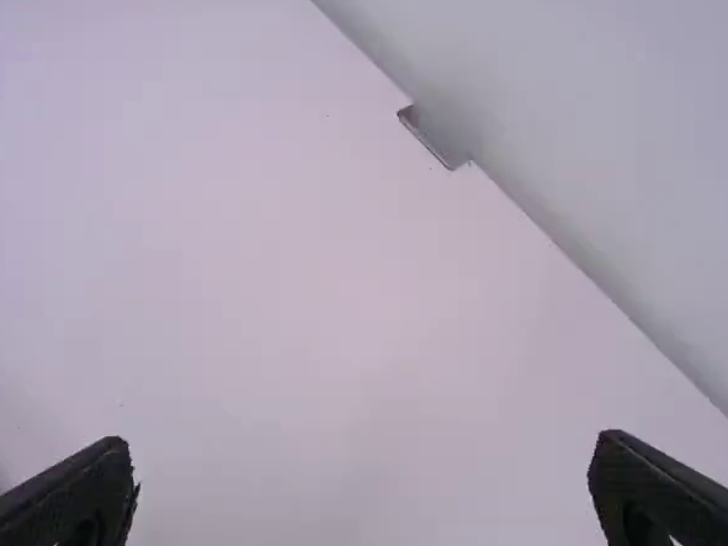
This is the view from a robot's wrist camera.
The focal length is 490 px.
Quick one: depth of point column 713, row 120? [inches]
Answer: roughly 11.8 in
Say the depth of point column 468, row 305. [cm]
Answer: roughly 31.2 cm
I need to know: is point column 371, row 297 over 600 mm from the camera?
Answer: no
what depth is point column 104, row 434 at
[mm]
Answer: roughly 196 mm
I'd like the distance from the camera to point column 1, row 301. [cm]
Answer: roughly 20.7 cm
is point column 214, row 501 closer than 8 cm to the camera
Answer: no
